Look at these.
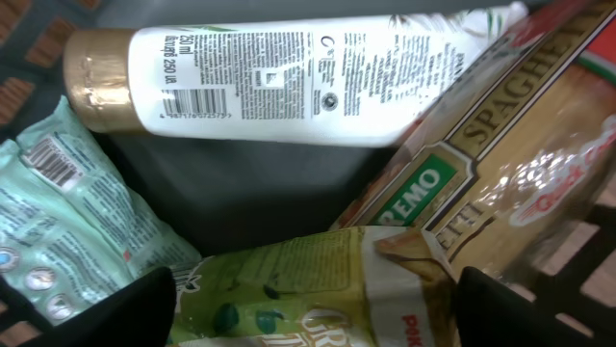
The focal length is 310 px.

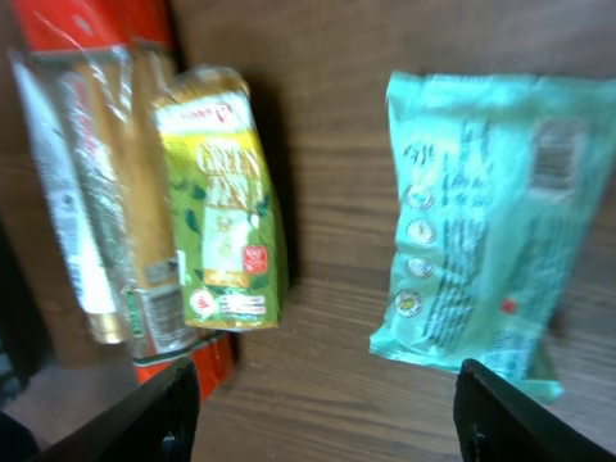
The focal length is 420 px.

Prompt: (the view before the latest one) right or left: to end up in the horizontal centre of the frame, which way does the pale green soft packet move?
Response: right

